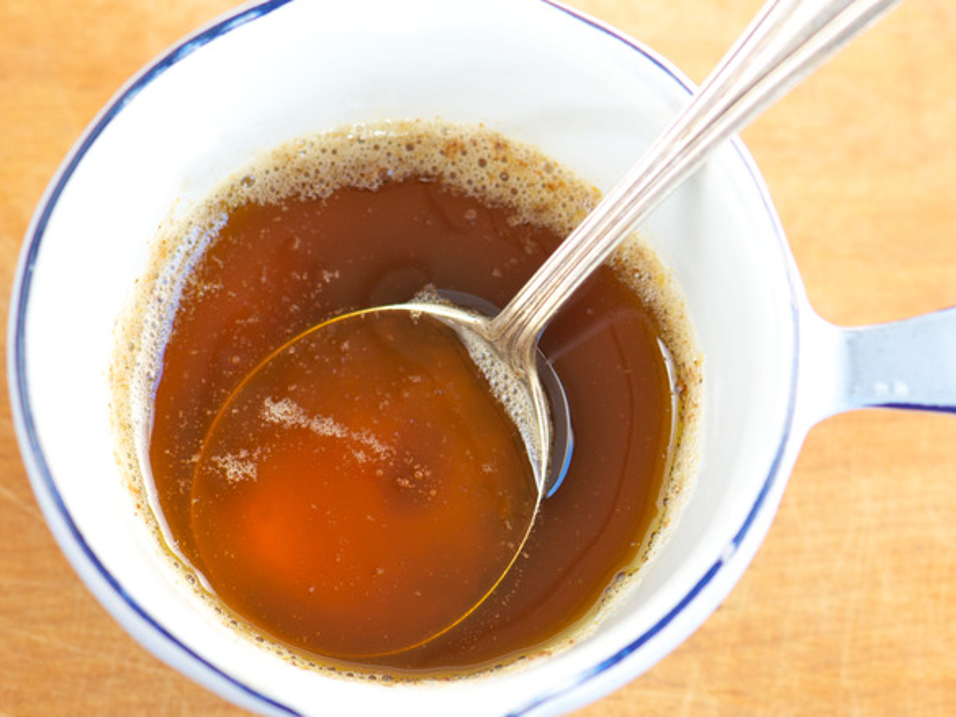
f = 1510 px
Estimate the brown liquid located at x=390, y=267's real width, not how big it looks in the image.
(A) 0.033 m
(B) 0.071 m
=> B
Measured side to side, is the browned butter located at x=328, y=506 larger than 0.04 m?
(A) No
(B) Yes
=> B
